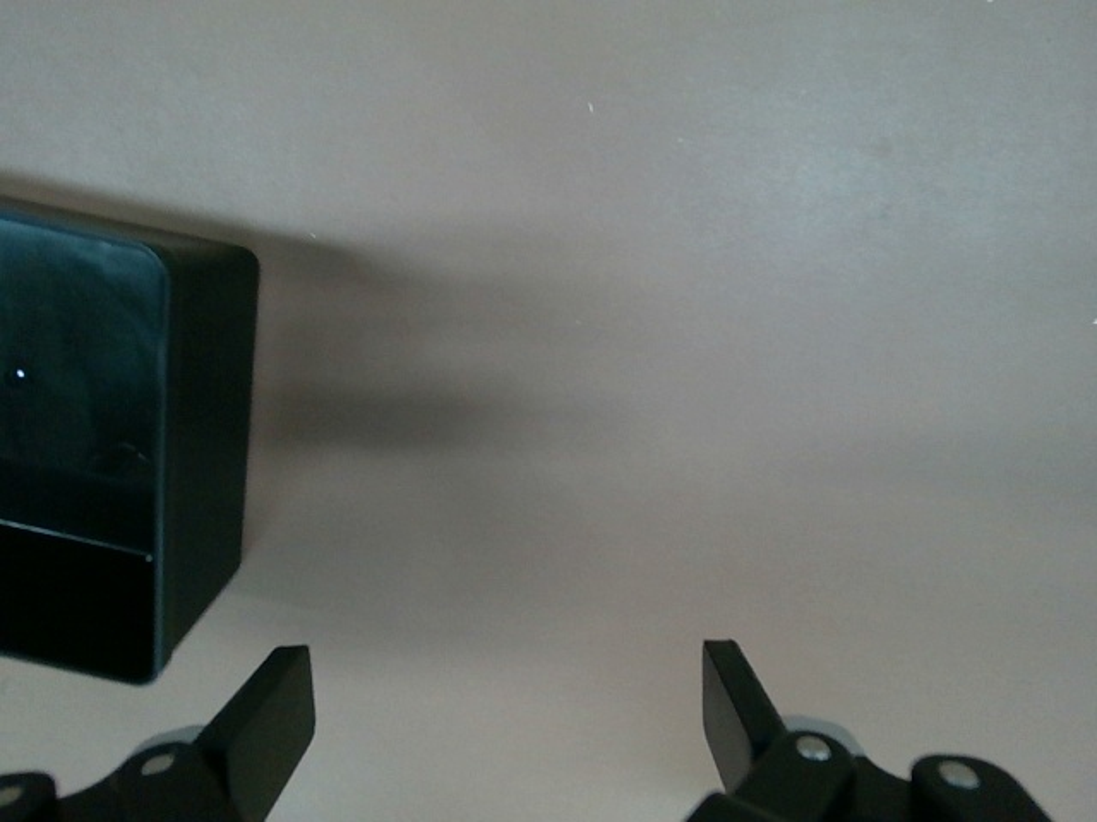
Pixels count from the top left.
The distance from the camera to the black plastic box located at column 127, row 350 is 40.2 centimetres.
